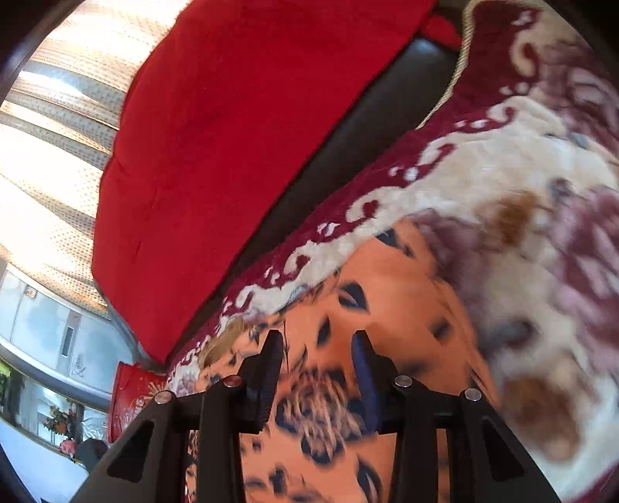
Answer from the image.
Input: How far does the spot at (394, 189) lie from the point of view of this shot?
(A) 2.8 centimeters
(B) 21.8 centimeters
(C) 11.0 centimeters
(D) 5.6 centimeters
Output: (B) 21.8 centimeters
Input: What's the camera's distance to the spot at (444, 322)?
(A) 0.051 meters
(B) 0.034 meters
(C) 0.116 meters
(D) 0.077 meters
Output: (C) 0.116 meters
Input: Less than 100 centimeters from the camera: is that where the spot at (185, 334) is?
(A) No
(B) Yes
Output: (B) Yes
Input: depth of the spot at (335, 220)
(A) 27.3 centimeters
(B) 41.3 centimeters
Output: (A) 27.3 centimeters
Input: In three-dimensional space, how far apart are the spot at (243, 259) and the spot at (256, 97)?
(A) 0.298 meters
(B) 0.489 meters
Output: (A) 0.298 meters
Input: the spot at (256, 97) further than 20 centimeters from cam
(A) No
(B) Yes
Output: (B) Yes
